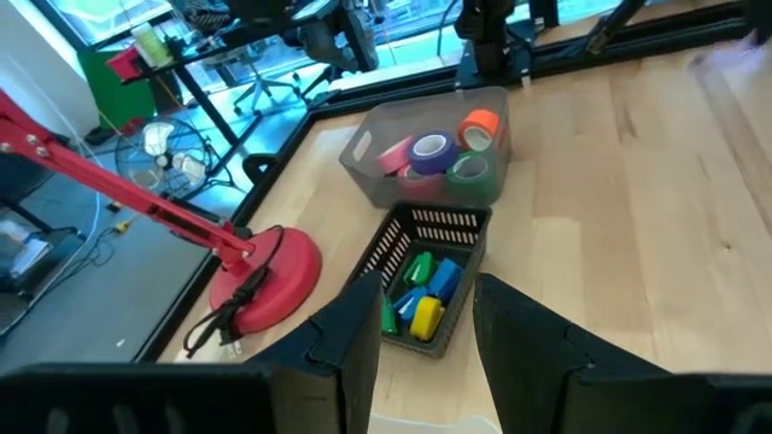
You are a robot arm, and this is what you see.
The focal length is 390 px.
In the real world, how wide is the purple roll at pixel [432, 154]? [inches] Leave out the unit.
2.4
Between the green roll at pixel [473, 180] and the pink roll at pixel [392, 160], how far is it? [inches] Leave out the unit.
4.9
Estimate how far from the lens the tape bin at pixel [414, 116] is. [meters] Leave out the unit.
0.563
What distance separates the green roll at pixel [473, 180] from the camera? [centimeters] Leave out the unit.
45.2
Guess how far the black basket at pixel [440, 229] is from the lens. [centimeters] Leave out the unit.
42.7
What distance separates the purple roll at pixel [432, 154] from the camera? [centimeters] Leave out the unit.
48.0
